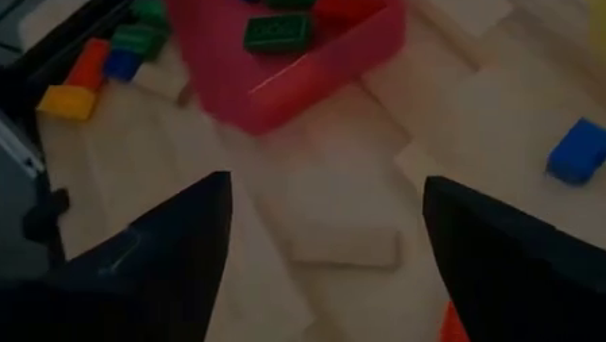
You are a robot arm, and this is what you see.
The length of the small blue block seen at x=582, y=150 is about 4.1 centimetres.
Of the small blue block seen at x=582, y=150 and the yellow studded plastic brick seen at x=66, y=103, the one farther from the camera is the yellow studded plastic brick.
